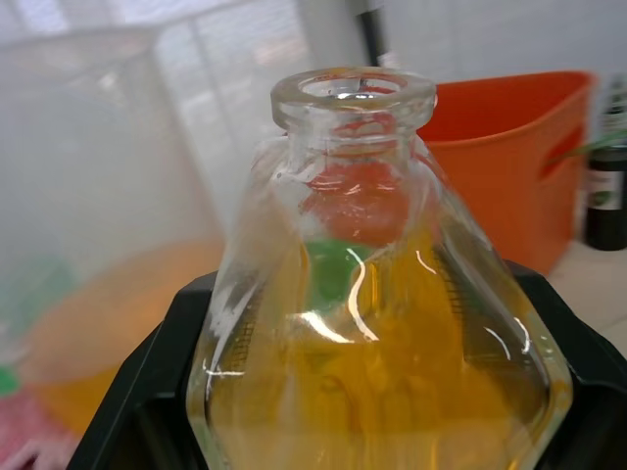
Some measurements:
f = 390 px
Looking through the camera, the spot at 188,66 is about 593mm away.
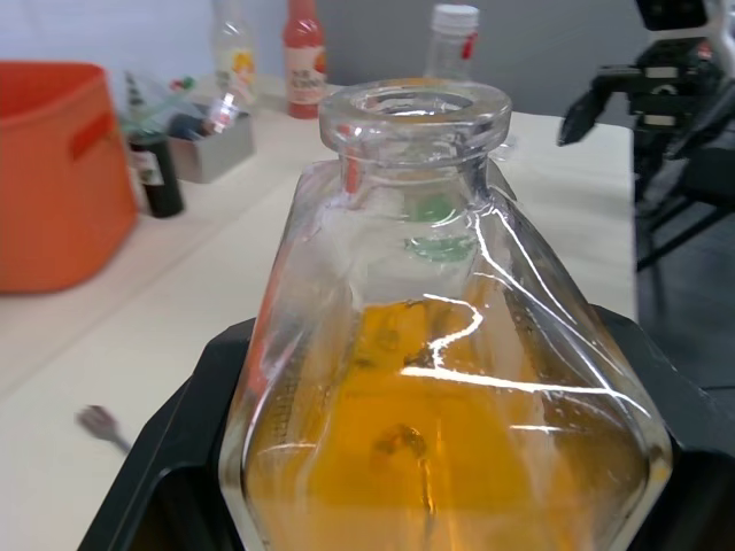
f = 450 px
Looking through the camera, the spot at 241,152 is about 578mm away.
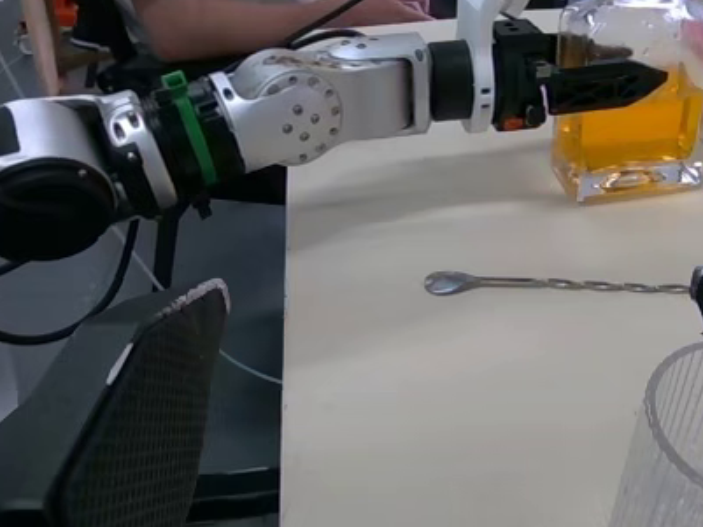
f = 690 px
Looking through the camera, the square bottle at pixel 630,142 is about 422mm away.
